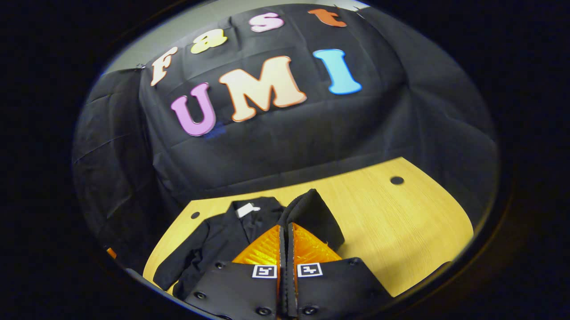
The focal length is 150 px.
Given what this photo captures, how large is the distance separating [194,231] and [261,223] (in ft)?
0.870

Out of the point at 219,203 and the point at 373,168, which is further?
the point at 219,203

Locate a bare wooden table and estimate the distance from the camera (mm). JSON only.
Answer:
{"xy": [392, 222], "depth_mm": 251}

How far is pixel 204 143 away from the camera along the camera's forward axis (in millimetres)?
690

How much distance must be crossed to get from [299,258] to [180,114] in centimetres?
91.2

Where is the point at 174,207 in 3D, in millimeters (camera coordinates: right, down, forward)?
(-785, 280, 822)

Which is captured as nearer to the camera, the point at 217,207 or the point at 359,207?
the point at 359,207

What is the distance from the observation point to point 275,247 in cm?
9.4

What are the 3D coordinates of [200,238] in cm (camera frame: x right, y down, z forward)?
(-26.4, 23.8, 37.4)

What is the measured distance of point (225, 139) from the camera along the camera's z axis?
678 mm

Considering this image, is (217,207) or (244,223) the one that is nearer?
(244,223)

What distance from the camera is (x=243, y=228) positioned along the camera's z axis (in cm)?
38.2

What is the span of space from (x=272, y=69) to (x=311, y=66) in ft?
0.576

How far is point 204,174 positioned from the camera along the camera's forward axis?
77.1 centimetres

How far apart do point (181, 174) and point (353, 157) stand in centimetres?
101.7

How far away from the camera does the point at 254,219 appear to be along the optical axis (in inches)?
15.85

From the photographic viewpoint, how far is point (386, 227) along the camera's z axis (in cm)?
24.7

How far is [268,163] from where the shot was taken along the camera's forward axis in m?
0.724
